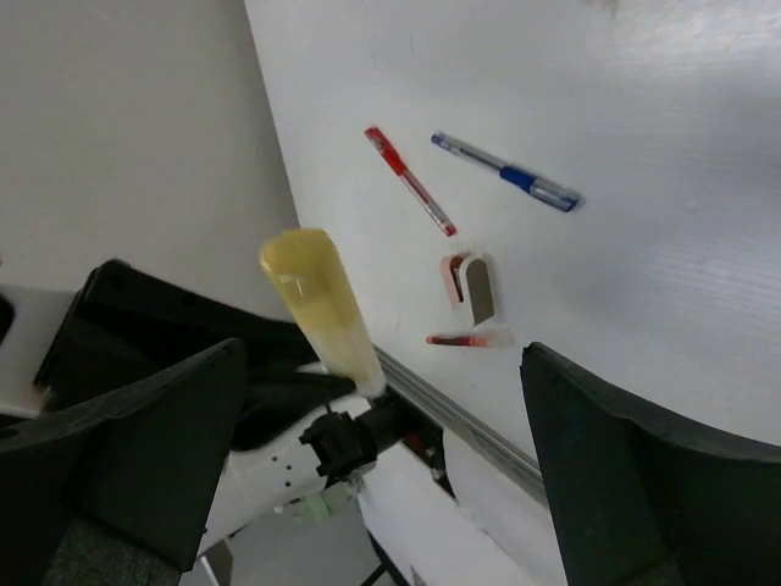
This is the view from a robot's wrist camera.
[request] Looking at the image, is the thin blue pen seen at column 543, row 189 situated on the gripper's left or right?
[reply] right
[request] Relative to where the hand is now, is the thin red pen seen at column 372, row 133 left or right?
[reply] left
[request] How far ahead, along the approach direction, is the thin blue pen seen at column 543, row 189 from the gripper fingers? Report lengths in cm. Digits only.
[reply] 18.5
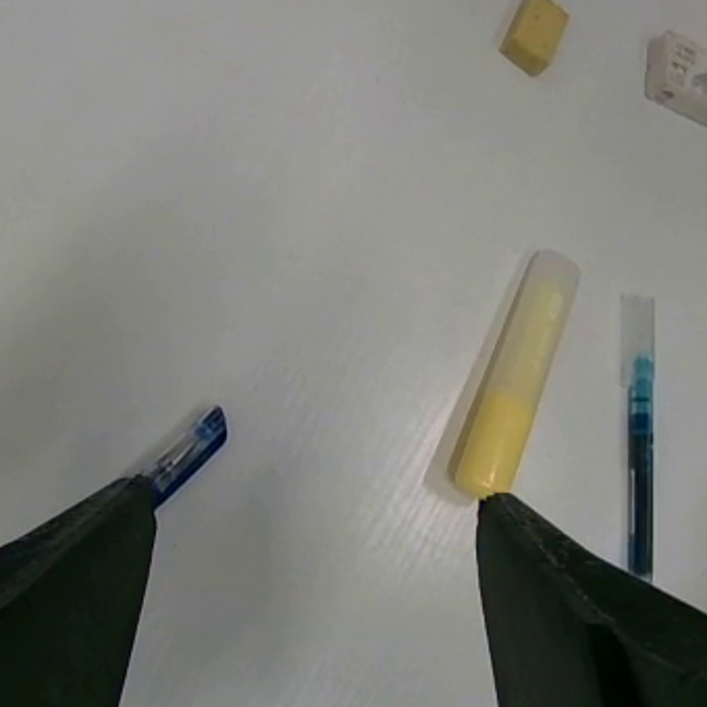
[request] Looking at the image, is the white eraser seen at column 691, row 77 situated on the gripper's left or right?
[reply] right
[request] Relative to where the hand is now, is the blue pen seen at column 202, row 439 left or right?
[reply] left
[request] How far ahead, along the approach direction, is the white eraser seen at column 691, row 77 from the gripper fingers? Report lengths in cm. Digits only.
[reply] 31.3
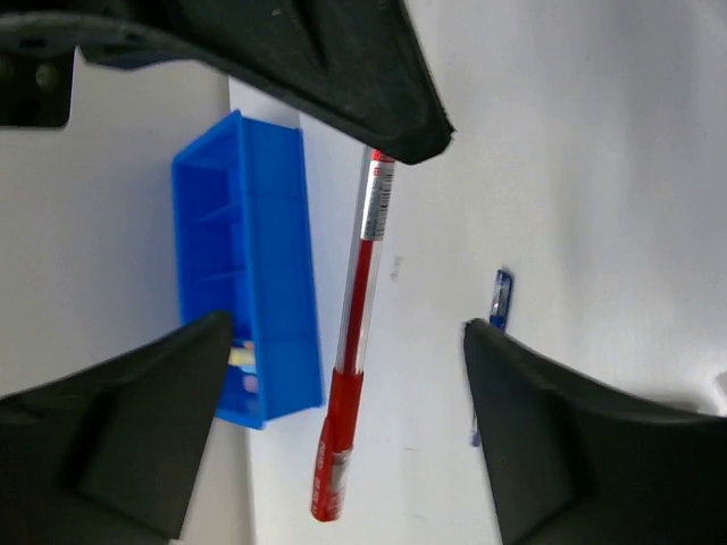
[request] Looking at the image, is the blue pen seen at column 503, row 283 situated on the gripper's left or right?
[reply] right
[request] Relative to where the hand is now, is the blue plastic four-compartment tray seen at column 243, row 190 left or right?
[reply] left
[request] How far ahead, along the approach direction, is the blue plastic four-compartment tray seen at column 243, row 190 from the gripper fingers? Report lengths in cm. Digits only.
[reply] 28.9
